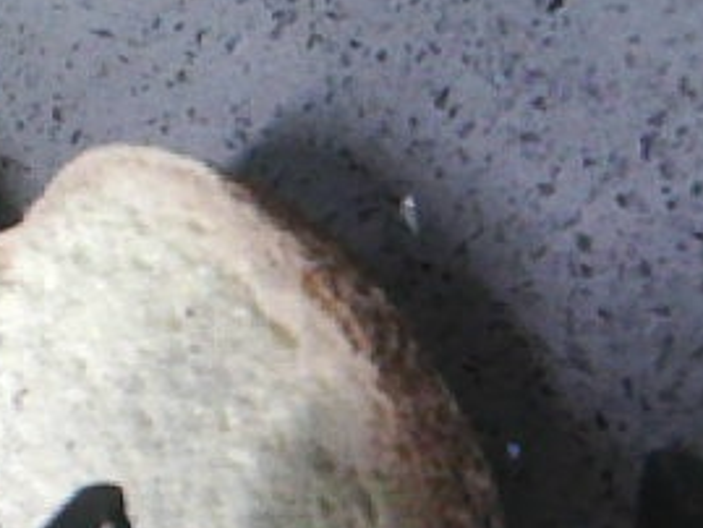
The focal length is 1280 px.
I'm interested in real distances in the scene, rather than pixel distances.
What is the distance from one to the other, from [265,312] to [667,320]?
49mm

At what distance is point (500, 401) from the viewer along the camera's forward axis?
16.6 centimetres

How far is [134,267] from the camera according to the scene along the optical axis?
0.164 m

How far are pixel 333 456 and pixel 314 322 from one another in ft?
0.051

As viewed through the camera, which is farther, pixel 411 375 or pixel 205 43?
pixel 205 43

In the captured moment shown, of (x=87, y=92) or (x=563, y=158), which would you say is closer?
(x=563, y=158)

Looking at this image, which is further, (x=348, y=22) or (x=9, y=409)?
(x=348, y=22)

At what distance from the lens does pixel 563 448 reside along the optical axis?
0.160 meters

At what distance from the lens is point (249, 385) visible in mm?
149

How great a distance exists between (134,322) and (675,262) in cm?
6.7

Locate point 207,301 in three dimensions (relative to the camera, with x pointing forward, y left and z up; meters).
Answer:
(0.156, 0.017, -0.005)

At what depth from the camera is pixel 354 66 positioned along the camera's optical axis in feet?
0.639

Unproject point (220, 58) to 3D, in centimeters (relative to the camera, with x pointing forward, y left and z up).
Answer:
(21.2, 2.2, 3.4)

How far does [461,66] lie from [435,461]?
68 mm

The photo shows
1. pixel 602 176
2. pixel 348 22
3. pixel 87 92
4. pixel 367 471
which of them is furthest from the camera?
pixel 87 92

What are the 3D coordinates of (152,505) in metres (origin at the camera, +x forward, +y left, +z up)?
(0.152, 0.023, -0.028)

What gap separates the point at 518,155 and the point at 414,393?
4.6cm

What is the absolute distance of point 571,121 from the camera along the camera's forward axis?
0.170 m

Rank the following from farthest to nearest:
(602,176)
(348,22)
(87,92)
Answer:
1. (87,92)
2. (348,22)
3. (602,176)

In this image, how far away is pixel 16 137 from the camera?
238 millimetres

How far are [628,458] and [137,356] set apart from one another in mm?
61

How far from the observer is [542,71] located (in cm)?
17.5

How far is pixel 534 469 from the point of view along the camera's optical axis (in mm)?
161
